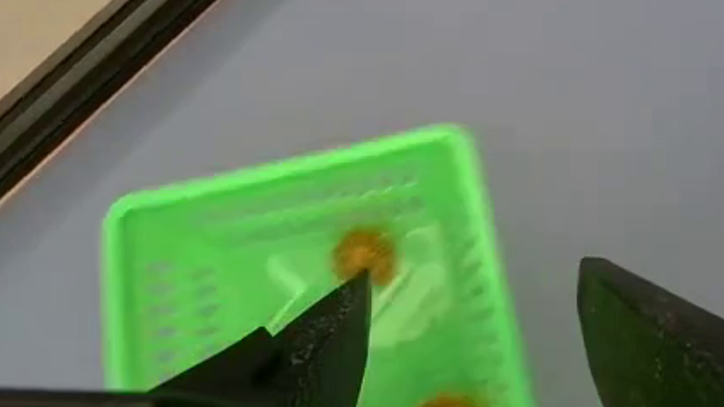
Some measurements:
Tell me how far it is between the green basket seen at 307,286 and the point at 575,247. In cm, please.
about 10.2 centimetres
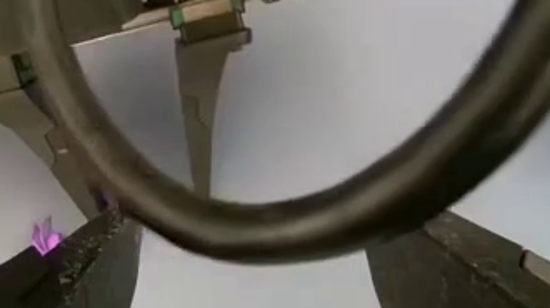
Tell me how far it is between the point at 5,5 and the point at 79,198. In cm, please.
about 10.8 centimetres
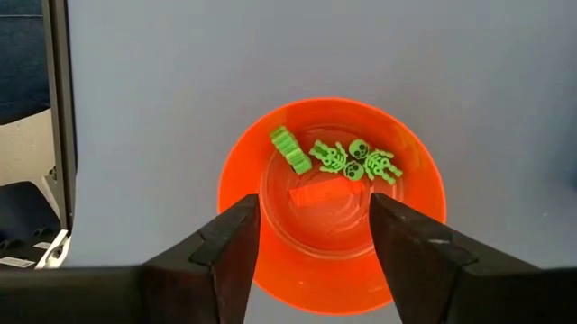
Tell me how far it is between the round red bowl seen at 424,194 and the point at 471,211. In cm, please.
about 4.8 centimetres
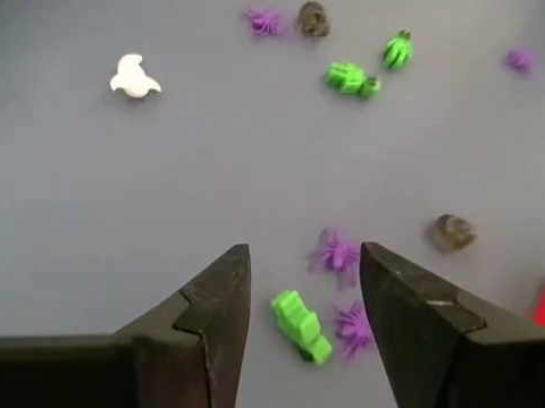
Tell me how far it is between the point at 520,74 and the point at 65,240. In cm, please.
about 35.4 centimetres
